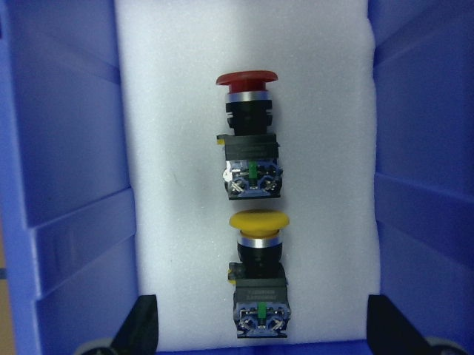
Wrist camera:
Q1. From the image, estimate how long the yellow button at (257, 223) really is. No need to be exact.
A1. 38 mm

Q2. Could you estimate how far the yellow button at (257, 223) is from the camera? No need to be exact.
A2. 216 mm

